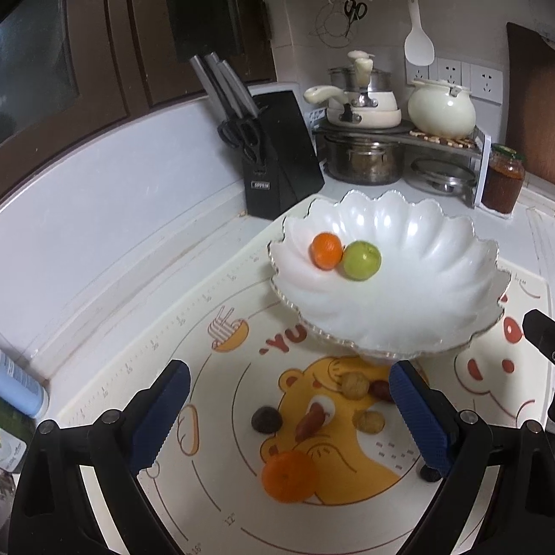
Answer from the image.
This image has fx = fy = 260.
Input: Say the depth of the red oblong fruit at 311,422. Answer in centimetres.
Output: 20.6
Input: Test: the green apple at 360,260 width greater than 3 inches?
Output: no
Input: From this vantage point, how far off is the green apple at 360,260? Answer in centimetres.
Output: 30.2
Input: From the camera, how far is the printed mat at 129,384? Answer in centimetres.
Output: 26.7
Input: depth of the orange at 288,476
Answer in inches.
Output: 6.2
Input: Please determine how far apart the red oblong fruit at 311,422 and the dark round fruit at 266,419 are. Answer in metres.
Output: 0.039
